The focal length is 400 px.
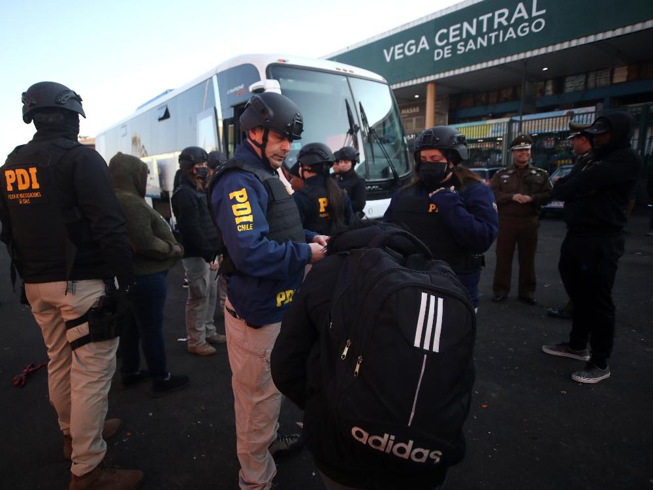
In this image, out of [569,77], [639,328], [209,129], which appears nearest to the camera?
[639,328]

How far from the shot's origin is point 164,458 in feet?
8.59

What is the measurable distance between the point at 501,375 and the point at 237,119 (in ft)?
17.1

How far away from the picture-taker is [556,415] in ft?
9.81

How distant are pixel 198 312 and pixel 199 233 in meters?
0.81

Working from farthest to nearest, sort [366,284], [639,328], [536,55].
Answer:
[536,55] → [639,328] → [366,284]

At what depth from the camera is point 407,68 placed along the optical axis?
2046 centimetres

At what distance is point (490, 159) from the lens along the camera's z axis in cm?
1879

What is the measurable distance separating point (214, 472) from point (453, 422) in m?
2.03

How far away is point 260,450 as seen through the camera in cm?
207

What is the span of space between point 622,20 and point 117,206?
1780cm

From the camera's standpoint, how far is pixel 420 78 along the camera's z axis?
20.0 meters

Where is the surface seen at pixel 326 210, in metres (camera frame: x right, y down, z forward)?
(0.00, -0.31, 3.64)

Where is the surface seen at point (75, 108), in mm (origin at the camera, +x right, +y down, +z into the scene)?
(-1428, -775, 2256)

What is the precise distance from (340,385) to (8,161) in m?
2.18

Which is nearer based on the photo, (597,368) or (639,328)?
(597,368)

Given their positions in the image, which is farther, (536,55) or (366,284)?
(536,55)

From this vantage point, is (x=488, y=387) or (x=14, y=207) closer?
(x=14, y=207)

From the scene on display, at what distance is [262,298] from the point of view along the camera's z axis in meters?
1.99

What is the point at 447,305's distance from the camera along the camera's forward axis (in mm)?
1037

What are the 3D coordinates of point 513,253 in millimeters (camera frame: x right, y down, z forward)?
(2630, 122, 5607)

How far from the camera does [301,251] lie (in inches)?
77.6

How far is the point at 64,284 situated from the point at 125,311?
0.34m
